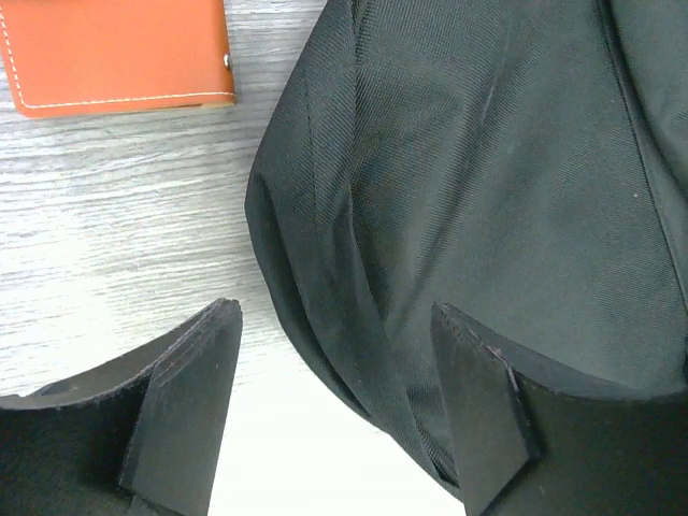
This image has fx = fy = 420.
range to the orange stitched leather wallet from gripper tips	0.127 metres
